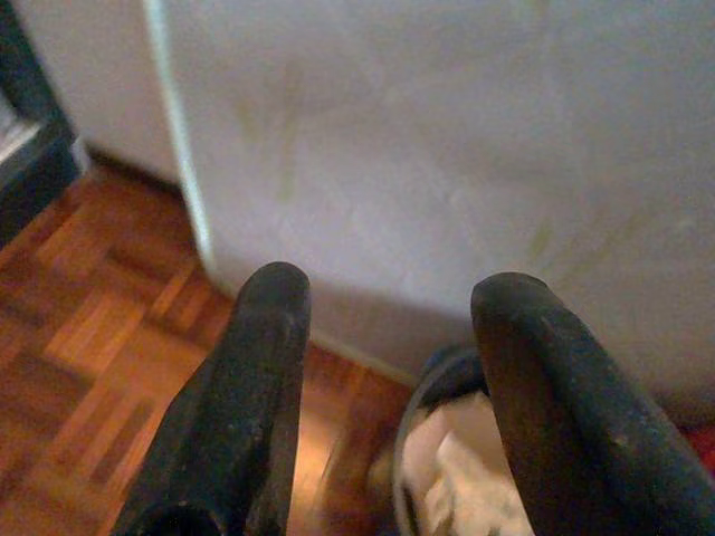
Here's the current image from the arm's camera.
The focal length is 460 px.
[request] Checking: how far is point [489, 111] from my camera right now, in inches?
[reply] Around 12.0 in.
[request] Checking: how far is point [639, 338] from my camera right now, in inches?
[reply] Around 17.7 in.
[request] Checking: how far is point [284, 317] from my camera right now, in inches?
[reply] Around 3.0 in.
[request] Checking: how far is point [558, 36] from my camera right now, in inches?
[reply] Around 9.9 in.
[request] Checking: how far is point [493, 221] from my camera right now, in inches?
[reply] Around 15.3 in.
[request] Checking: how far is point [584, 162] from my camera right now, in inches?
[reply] Around 12.2 in.
